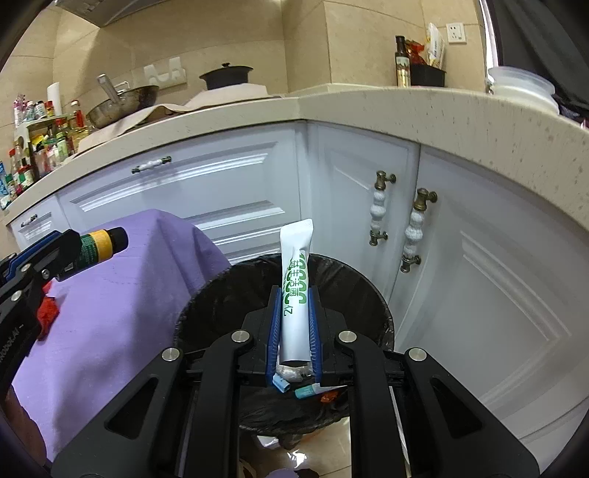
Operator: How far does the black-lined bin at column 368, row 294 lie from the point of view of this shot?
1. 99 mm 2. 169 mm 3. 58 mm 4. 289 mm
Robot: 4
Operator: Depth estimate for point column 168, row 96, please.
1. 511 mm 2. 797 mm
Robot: 2
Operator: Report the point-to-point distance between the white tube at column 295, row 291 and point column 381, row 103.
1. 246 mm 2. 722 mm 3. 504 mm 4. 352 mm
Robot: 1
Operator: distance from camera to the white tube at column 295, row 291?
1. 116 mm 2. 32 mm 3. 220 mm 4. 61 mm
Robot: 1
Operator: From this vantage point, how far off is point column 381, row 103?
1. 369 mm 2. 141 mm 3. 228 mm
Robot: 3
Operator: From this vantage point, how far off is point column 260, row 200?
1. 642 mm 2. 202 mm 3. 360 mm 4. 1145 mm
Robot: 1
